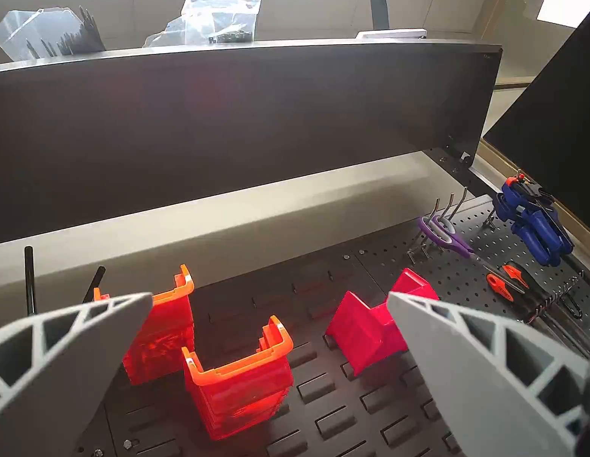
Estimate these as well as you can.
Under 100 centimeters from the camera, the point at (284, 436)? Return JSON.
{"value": true}

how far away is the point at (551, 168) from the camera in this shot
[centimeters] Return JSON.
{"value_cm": 63.1}

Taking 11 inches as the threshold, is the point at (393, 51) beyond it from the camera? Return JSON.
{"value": true}

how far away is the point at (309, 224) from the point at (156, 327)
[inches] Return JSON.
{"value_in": 21.4}

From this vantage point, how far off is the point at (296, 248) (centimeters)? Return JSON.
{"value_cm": 81.4}

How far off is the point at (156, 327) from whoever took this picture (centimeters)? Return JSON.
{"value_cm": 37.5}

